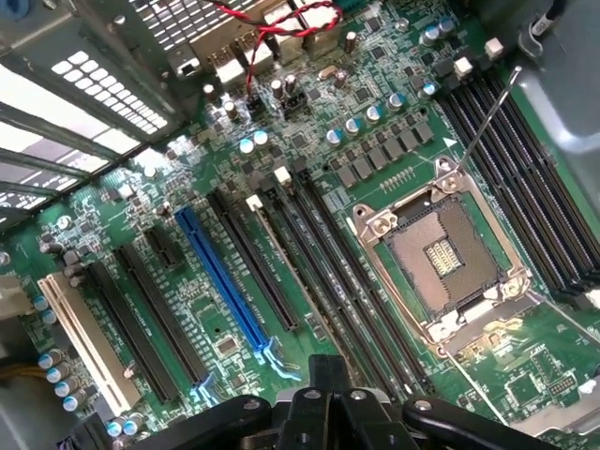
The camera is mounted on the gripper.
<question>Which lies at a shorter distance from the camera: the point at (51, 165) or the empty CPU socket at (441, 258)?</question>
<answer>the point at (51, 165)</answer>
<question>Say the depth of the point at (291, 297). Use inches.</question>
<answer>about 8.5 inches</answer>
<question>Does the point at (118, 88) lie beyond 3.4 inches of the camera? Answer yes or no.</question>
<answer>yes</answer>
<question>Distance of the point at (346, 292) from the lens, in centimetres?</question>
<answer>about 21.2 centimetres</answer>
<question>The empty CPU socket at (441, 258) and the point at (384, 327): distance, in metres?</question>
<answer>about 0.053 metres</answer>
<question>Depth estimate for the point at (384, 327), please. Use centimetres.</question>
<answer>about 21.7 centimetres</answer>
